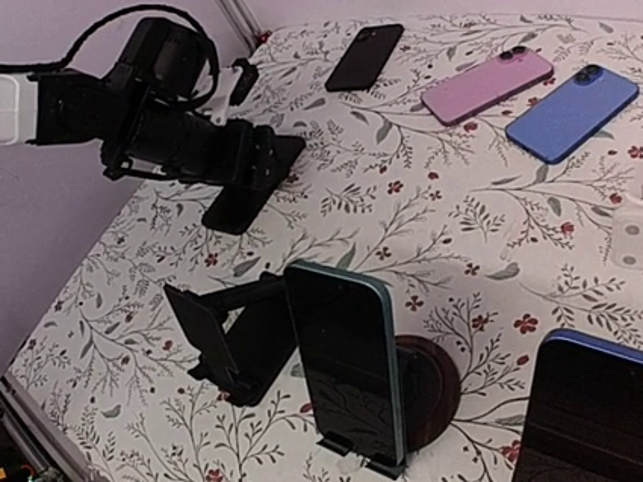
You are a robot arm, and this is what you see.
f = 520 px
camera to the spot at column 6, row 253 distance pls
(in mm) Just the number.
640
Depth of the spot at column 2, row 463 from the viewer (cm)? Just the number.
43.8
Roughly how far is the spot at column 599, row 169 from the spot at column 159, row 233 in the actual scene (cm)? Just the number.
49.4
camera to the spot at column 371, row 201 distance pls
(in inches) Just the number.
19.7
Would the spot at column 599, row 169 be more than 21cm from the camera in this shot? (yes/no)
Yes
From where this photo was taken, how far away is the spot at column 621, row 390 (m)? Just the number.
0.182
